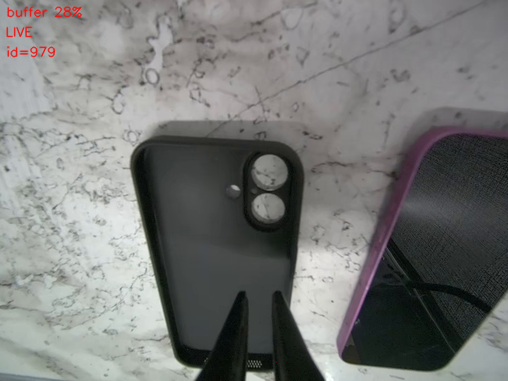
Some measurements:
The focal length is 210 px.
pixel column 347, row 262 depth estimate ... 11.8cm
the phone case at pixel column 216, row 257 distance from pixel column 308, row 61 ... 9.8cm
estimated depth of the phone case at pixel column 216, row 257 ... 11.8cm
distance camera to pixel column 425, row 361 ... 13.9cm
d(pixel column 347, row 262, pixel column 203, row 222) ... 8.1cm
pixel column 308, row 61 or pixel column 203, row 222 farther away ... pixel column 203, row 222
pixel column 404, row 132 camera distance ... 8.7cm
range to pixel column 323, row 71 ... 8.0cm
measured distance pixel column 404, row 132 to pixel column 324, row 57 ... 4.5cm
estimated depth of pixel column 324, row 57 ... 7.8cm
